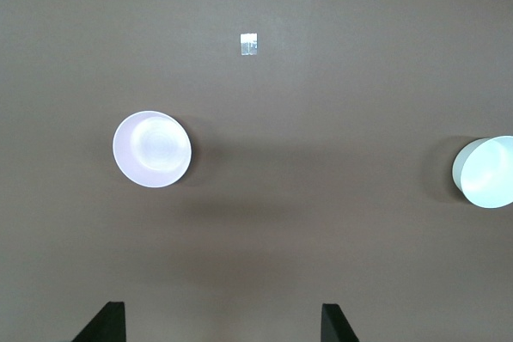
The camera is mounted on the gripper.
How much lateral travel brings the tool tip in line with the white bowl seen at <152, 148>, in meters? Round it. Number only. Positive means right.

-0.14

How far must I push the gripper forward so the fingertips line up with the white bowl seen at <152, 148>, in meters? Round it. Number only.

0.40

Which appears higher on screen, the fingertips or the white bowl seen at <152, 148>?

the white bowl seen at <152, 148>

